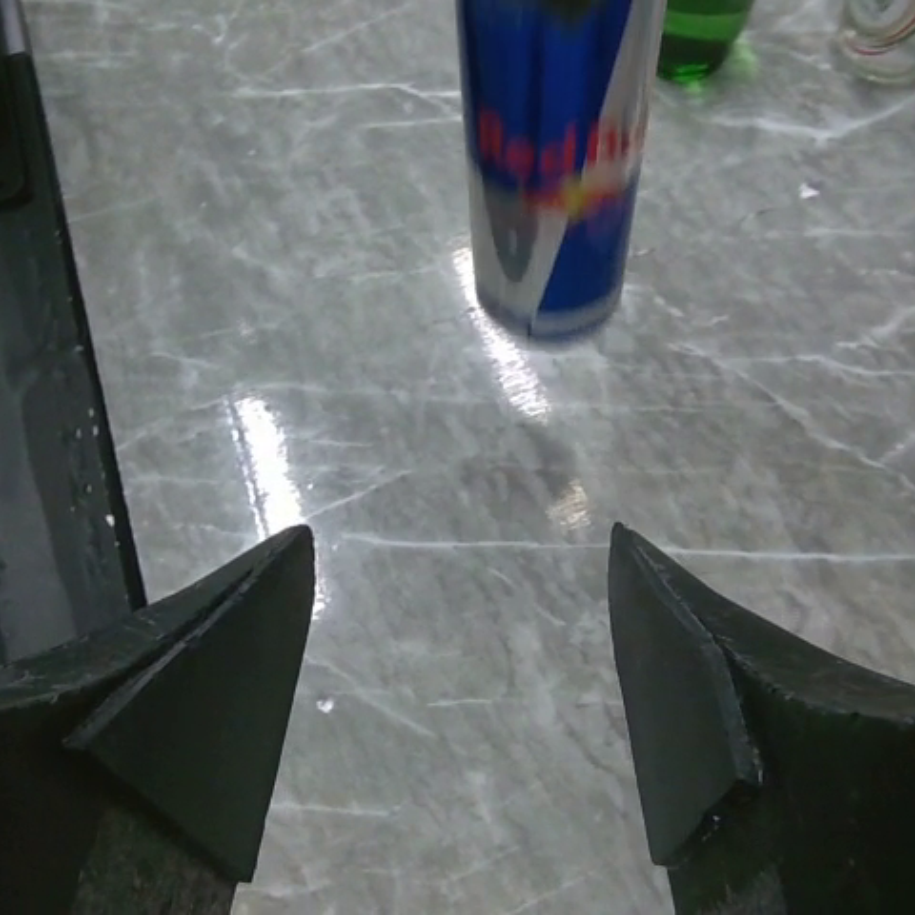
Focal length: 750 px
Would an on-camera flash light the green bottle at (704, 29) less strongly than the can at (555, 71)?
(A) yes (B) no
A
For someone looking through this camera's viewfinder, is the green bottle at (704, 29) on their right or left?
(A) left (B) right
B
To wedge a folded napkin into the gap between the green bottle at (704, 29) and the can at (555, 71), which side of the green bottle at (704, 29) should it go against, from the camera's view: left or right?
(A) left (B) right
A
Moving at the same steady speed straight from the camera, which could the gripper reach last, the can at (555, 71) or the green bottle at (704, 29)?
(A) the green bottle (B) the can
A
